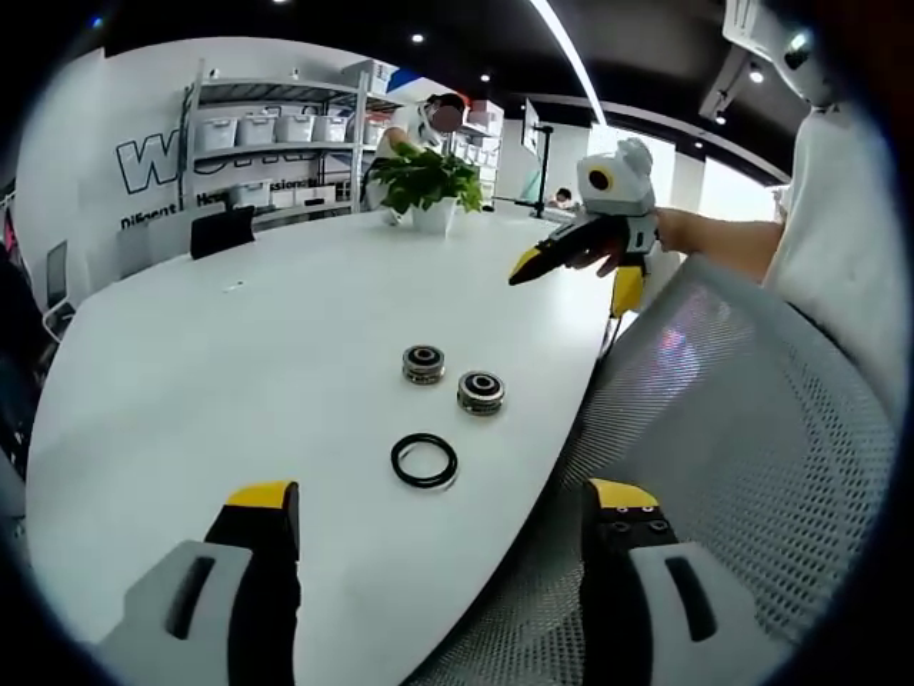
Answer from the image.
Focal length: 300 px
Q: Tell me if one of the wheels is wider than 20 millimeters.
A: Yes.
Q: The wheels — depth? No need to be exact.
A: 254 millimeters.
